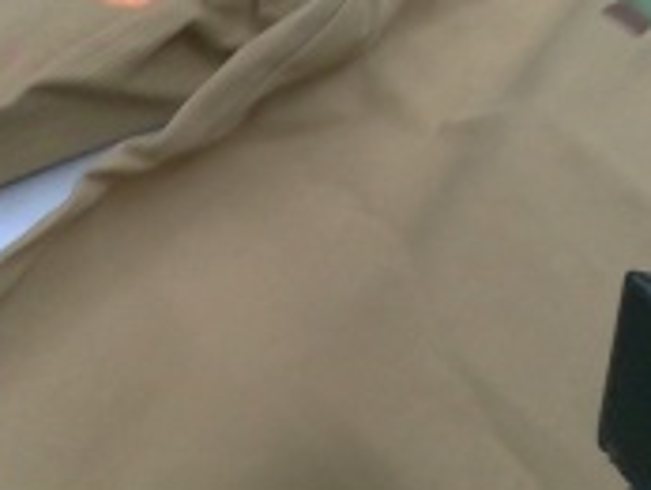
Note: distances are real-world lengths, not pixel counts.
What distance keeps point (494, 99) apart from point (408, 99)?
22 millimetres

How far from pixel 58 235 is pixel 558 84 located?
132mm

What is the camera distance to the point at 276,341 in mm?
169

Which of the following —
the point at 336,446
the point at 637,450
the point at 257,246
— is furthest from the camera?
the point at 257,246

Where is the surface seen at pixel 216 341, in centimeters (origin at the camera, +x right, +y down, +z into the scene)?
(-2.3, 2.0, 16.7)

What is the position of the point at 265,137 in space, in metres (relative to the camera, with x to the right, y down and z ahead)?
(-0.015, -0.026, 0.199)

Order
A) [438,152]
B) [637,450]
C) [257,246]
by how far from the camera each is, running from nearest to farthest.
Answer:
[637,450] → [257,246] → [438,152]

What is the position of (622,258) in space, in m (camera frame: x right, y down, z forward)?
(0.064, 0.003, 0.188)

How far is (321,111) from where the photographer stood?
0.680 ft

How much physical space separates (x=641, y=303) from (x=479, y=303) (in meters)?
0.085

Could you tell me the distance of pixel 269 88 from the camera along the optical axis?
184 millimetres

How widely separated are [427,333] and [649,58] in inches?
4.17

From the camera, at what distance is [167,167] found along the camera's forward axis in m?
0.189

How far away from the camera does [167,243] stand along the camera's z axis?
179mm

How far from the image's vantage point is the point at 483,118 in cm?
21.4

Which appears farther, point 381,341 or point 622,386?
point 381,341

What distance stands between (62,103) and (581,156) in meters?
0.123

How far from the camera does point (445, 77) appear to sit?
22.4cm

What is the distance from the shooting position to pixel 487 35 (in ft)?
0.769

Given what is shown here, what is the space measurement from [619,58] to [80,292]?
152 mm

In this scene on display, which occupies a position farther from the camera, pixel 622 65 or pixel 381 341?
pixel 622 65

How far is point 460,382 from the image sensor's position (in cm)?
16.7
